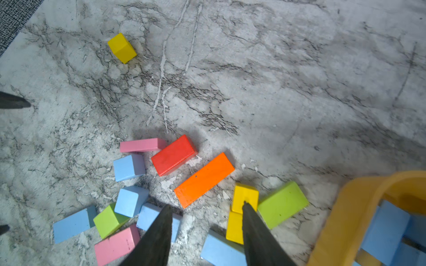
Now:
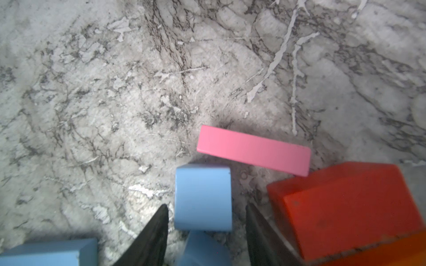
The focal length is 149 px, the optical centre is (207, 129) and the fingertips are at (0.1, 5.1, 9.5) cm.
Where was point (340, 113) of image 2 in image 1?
[184, 118]
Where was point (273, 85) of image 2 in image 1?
[156, 115]
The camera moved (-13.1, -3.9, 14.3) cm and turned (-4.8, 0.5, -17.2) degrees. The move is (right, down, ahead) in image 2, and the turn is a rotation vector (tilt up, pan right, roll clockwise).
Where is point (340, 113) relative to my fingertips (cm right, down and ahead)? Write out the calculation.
In image 1: (184, 118)
Lens distortion: small
Without the rotation = (184, 118) rotated by (4.8, -0.5, 17.2) degrees = (189, 99)
Shift in x = 189 - 340 = -151 px
Pixels from centre = 189 - 207 = -18 px
Depth = (focal length · move right - pixels from centre · move ahead) / shift = (149 · (-13.1) - (-18) · 14.3) / (-151) = (-1951.9 - (-257.4)) / (-151) = -1694.5 / (-151) = 11.2 cm
Right of the camera = (x - centre x) · depth / focal length = (340 - 207) · 11.2 / 149 = 10.0 cm
Down from the camera = (y - centre y) · depth / focal length = (113 - 129) · 11.2 / 149 = -1.2 cm
From the fingertips = (right, down, depth) - fingertips = (10.0, -1.2, 11.2) - (0.1, 5.1, 9.5) = (9.9, -6.3, 1.7) cm
Between the fingers? no
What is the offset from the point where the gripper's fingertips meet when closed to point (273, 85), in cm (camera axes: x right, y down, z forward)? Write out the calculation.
In image 1: (156, 115)
Lens distortion: small
Without the rotation = (156, 115) rotated by (4.8, -0.5, 17.2) degrees = (162, 87)
Shift in x = 162 - 273 = -111 px
Pixels from centre = 162 - 207 = -45 px
Depth = (focal length · move right - pixels from centre · move ahead) / shift = (149 · (-13.1) - (-45) · 14.3) / (-111) = (-1951.9 - (-643.5)) / (-111) = -1308.4 / (-111) = 11.8 cm
Right of the camera ≈ 5.2 cm
Down from the camera ≈ -3.2 cm
From the fingertips = (right, down, depth) - fingertips = (5.2, -3.2, 11.8) - (0.1, 5.1, 9.5) = (5.1, -8.3, 2.3) cm
Between the fingers? no
